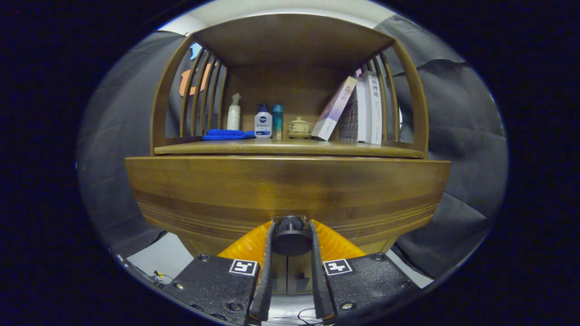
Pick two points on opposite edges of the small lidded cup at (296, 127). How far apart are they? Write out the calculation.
Actual size ≈ 7.2 cm
Endpoints: (288, 127), (310, 127)
Apparent size = 310 − 288 = 22 px
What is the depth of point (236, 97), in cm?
45.1
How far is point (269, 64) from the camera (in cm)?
44.8
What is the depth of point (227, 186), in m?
0.13
